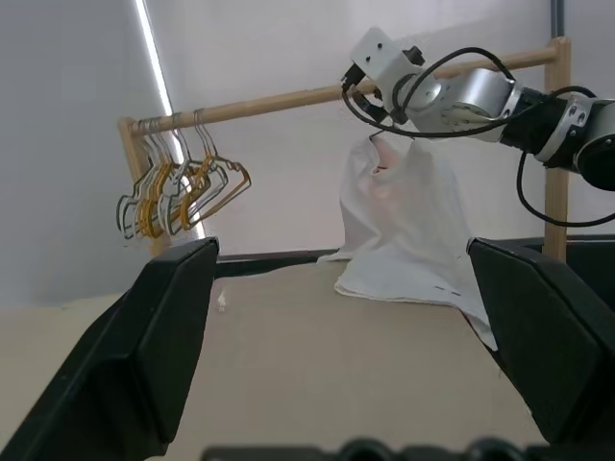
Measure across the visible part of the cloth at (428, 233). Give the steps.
Physical size ≈ 21.2 cm
Edge pixels: (404, 301), (452, 171)
Size in pixels = √((452 - 404)² + (301 - 171)²) = 139 px
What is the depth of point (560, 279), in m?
0.07
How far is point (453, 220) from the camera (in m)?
0.59
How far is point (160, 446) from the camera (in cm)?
7.4
